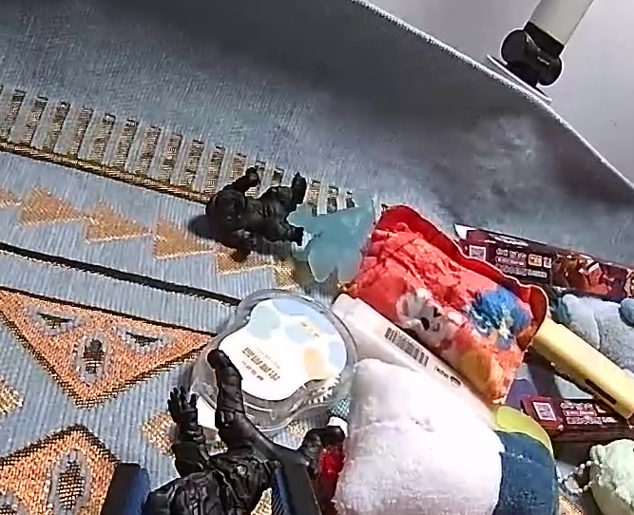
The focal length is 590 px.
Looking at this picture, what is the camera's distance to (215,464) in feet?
0.39

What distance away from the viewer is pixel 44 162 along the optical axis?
22.5 cm

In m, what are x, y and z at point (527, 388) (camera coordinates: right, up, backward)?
(0.097, -0.055, -0.248)

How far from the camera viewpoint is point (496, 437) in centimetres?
17.2

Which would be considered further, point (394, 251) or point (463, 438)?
point (394, 251)

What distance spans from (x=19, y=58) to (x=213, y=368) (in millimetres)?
167

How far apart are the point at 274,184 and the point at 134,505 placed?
0.660ft

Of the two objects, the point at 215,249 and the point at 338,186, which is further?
the point at 338,186

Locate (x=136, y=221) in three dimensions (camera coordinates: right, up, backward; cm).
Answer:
(-7.3, 1.5, -22.9)

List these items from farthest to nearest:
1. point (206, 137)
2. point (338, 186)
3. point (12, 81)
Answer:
point (338, 186), point (206, 137), point (12, 81)

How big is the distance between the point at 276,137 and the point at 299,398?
14.2cm

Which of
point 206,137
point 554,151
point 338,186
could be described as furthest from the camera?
point 554,151

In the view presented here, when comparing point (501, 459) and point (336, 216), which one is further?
point (336, 216)

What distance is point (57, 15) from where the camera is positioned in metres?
0.22

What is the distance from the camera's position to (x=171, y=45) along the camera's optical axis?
24.2 centimetres

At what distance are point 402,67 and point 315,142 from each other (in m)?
0.06

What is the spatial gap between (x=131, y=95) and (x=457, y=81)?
0.519ft

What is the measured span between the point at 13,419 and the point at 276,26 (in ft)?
0.64

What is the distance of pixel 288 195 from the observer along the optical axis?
0.26 metres

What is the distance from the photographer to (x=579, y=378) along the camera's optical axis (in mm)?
259

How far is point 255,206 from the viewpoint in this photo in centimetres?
25.2

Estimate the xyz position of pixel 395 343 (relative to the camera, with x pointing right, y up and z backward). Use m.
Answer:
(0.031, -0.033, -0.226)

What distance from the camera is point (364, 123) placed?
0.29m
